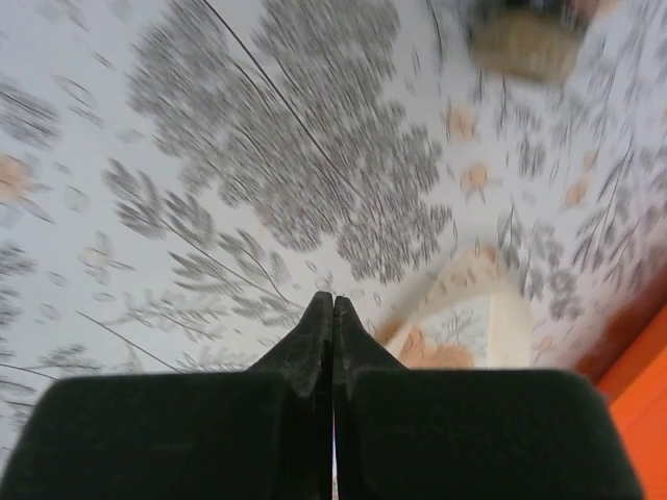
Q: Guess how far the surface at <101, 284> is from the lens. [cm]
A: Its depth is about 16.8 cm.
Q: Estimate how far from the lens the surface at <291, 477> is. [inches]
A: Around 2.0 in.
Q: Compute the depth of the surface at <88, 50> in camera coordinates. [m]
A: About 0.137 m from the camera.
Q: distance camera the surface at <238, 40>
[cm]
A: It's about 14.9 cm away.
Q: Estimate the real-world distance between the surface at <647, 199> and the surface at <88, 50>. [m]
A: About 0.297 m.
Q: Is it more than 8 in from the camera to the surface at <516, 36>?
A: Nope.
